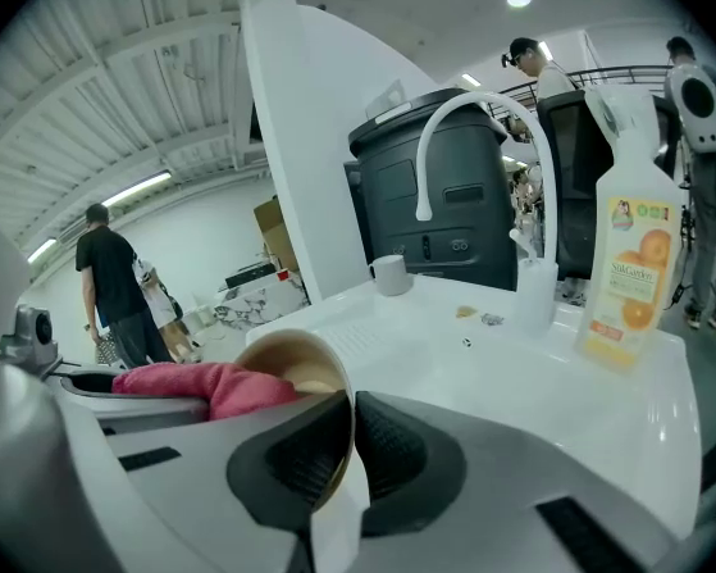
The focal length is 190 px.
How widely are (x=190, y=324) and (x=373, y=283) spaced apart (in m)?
4.20

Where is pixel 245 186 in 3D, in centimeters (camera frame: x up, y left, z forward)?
(209.4, 230.2, 344.8)

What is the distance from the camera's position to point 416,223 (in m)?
0.68

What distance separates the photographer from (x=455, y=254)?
2.052 ft

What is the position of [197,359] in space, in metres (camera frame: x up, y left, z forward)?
(-1.052, 2.362, 2.246)

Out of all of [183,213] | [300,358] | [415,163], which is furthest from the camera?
[183,213]

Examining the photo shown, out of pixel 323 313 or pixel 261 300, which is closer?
pixel 323 313

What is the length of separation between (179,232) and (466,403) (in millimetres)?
4738

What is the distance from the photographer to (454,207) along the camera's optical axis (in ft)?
1.88

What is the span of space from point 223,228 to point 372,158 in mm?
3907

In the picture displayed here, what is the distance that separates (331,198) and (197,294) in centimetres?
409.1

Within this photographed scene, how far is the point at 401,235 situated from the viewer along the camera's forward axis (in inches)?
28.85

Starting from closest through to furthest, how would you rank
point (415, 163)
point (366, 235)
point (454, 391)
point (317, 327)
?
point (454, 391) < point (317, 327) < point (415, 163) < point (366, 235)

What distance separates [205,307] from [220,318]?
132.32 inches

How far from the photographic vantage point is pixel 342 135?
0.69 metres

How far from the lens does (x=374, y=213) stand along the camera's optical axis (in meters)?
0.79

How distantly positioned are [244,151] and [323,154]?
123.92 inches

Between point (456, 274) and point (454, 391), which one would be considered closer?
point (454, 391)

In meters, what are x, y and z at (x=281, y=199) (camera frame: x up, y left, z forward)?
(0.378, 0.327, 0.768)

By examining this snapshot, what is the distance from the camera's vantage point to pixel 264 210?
62.59 inches

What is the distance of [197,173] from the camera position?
9.358 ft

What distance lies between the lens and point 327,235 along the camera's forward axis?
0.74 meters

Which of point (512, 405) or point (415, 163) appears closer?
point (512, 405)
